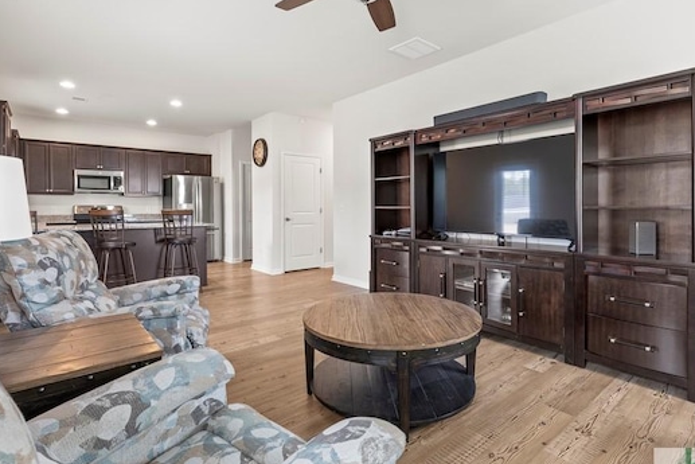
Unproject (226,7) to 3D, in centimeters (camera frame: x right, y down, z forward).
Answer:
(-95, -178, 306)

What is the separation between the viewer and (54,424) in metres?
0.99

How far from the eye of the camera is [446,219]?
3947 mm

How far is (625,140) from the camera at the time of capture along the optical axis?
2773 millimetres

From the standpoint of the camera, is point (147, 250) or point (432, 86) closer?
point (432, 86)

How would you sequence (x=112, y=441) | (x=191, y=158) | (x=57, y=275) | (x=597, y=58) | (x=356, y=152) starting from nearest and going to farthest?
1. (x=112, y=441)
2. (x=57, y=275)
3. (x=597, y=58)
4. (x=356, y=152)
5. (x=191, y=158)

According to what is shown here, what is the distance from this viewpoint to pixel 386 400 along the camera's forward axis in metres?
2.17

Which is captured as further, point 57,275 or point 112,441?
point 57,275

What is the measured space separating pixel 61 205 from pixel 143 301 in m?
6.04

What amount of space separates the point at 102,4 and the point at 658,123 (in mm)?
4206

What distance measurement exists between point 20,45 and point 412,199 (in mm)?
4061

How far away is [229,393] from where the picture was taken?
2.43 m

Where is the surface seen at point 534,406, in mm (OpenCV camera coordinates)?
(1059, 985, 2197)

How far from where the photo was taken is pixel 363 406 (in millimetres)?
2127

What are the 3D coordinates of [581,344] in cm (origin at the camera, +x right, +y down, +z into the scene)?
(164, 79, 269)

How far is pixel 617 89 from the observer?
2469mm

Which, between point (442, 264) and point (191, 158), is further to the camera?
point (191, 158)

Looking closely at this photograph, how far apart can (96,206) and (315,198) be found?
4111mm

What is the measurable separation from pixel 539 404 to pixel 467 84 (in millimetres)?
3122

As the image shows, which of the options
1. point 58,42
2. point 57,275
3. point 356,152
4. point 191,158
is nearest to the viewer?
point 57,275

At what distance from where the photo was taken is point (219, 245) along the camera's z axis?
830 centimetres

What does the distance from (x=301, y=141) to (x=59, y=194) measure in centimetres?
426

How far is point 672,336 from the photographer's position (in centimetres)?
228
